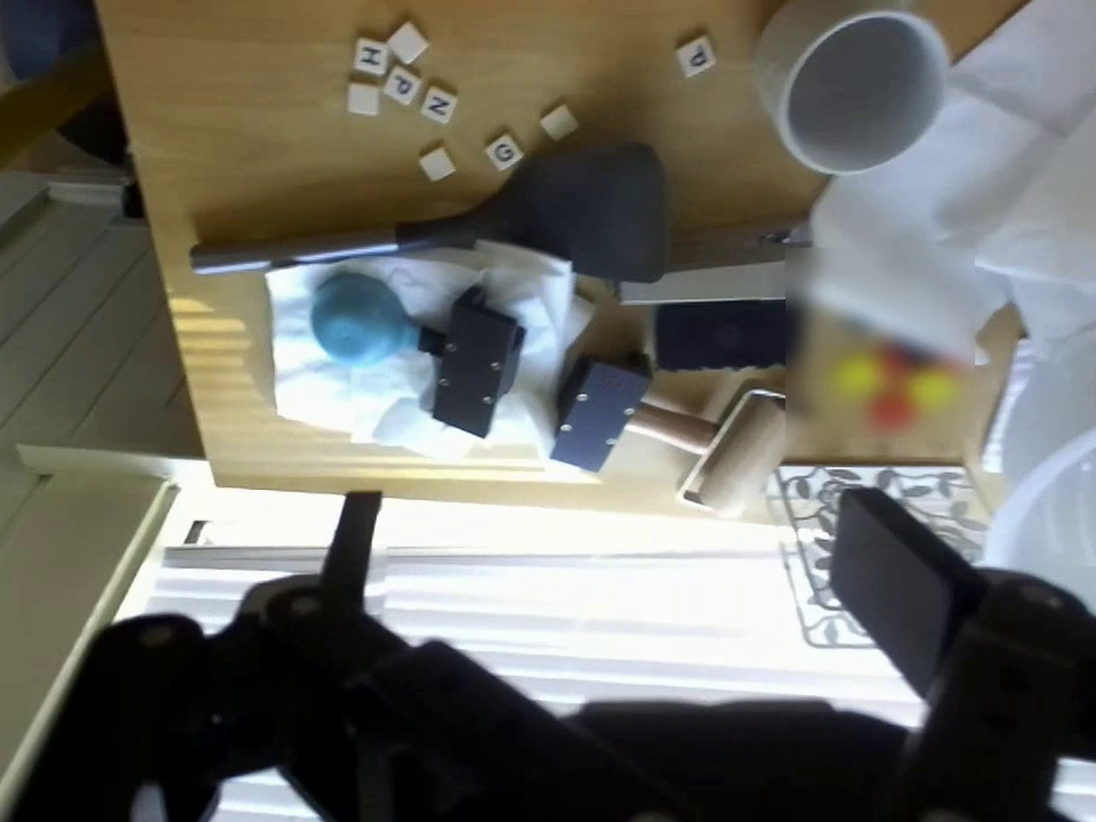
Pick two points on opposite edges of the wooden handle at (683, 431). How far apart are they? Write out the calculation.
Physical span ~ 6.5 cm
Edges: (635, 414), (710, 441)
Apparent span = sqrt((710 - 635)**2 + (441 - 414)**2) = 80 px
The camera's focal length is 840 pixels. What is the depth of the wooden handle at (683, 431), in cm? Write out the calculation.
Distance = focal length * physical span / apparent span = 840 * 6.5 / 80 = 68.2 cm
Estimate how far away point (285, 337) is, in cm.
64.6
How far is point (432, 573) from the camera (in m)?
0.798
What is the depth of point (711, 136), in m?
0.548
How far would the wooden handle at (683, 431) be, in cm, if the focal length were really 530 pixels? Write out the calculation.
Distance = focal length * physical span / apparent span = 530 * 6.5 / 80 = 43.1 cm
